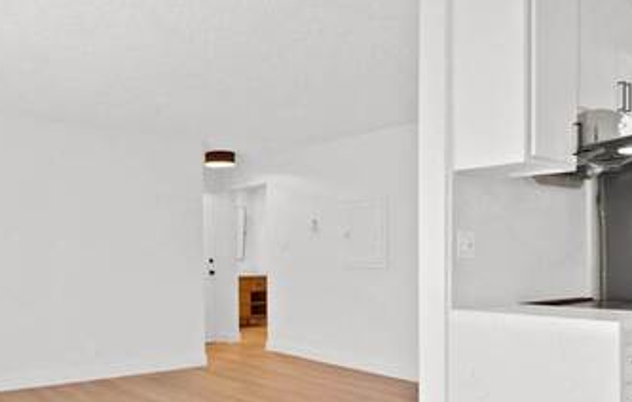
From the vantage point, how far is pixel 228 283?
838 centimetres

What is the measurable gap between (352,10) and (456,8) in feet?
2.05

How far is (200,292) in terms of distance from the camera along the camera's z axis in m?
6.45

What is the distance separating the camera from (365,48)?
13.4ft

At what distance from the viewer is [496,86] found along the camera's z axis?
2847mm

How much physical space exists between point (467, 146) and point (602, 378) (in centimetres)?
109

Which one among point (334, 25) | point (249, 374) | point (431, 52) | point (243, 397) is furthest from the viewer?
point (249, 374)

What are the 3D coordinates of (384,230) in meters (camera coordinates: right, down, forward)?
(0.64, 0.31, 6.27)

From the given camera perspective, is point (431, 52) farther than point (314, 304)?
No

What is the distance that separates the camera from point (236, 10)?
3334mm

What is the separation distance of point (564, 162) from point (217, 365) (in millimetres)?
4504

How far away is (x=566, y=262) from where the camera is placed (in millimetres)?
3709

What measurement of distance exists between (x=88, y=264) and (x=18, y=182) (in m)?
1.00

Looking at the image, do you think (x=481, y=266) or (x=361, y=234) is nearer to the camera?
(x=481, y=266)

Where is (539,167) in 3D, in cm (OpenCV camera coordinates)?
(95, -13, 292)

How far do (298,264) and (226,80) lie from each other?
3.07 m

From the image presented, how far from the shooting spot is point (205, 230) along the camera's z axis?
8.33 metres

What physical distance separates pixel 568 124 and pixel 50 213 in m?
4.32

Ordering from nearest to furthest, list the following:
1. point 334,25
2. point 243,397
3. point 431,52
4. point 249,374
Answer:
point 431,52
point 334,25
point 243,397
point 249,374

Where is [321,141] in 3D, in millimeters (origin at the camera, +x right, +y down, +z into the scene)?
(26, -642, 6966)

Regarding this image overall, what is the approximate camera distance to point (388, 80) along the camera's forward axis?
187 inches

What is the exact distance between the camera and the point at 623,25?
136 inches

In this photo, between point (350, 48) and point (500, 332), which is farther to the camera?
point (350, 48)
